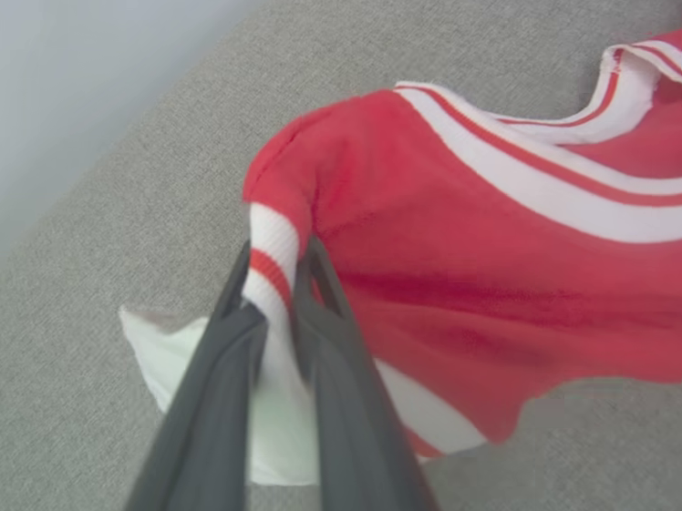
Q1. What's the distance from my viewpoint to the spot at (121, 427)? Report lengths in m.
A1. 0.227 m, roughly.

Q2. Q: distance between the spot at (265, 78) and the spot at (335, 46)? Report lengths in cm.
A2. My estimate is 4.9 cm.

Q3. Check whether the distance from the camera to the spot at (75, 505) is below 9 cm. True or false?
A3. False.

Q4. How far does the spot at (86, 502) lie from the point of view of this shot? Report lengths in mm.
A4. I'd estimate 220 mm.

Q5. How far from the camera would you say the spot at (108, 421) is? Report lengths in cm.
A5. Roughly 23.0 cm from the viewpoint.

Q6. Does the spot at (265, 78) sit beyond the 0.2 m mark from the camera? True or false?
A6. True.

